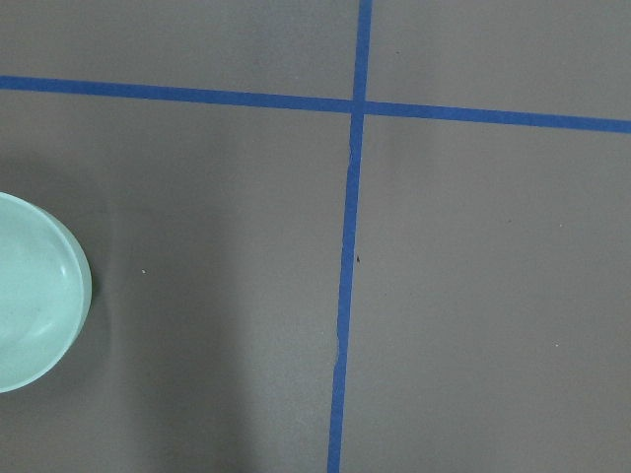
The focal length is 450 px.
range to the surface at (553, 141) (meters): 0.365
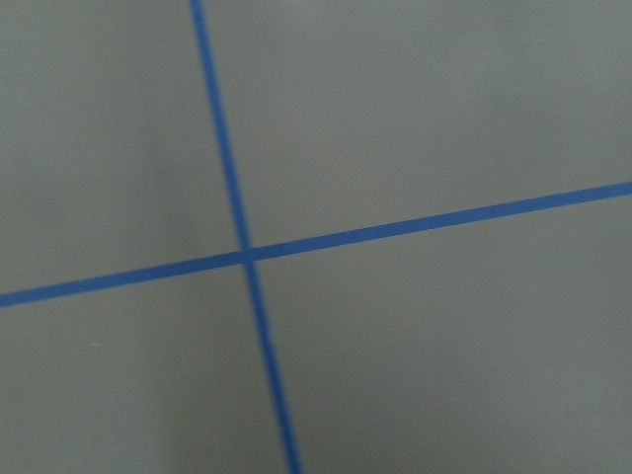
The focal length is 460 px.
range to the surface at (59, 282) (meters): 0.354
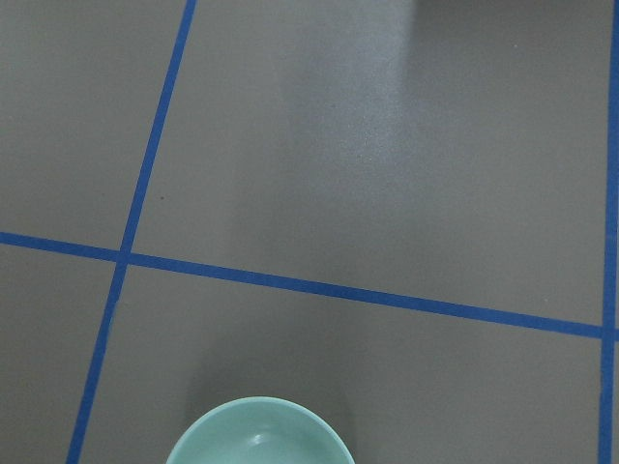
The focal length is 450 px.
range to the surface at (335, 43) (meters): 0.418
